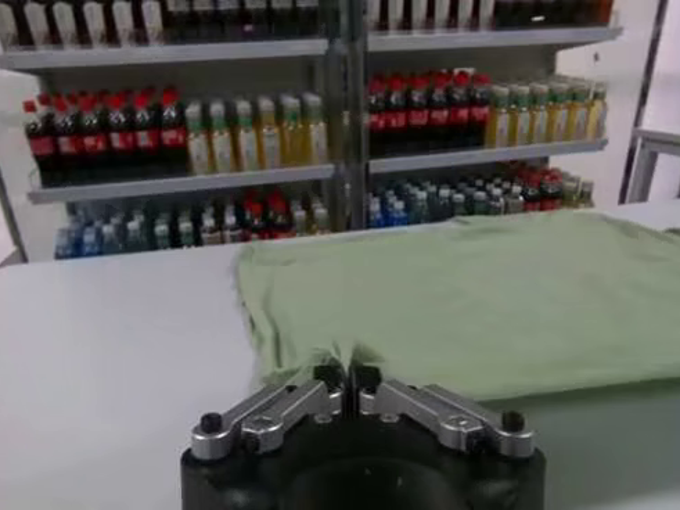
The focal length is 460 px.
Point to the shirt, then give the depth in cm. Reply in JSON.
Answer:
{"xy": [499, 297], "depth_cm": 46.3}

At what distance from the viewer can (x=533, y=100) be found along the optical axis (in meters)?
1.523

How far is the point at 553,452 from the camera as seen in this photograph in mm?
288

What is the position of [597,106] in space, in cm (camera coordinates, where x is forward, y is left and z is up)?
(157.7, -86.5, 50.0)

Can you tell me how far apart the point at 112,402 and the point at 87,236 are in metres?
1.186

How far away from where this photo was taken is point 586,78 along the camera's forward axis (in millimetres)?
1701

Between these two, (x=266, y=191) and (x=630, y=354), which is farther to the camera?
(x=266, y=191)

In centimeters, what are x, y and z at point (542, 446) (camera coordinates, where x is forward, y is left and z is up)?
(29.1, -12.8, -12.1)

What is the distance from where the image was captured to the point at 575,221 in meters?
0.662

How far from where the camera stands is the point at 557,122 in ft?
5.130

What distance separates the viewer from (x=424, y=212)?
5.079 ft

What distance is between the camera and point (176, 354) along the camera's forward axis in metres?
0.387

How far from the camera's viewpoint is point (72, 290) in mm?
499

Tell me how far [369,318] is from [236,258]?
213 millimetres

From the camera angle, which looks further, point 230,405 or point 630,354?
point 630,354

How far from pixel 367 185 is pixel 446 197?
32.4cm

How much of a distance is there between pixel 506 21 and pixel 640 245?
1.144 meters

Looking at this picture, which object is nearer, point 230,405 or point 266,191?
point 230,405
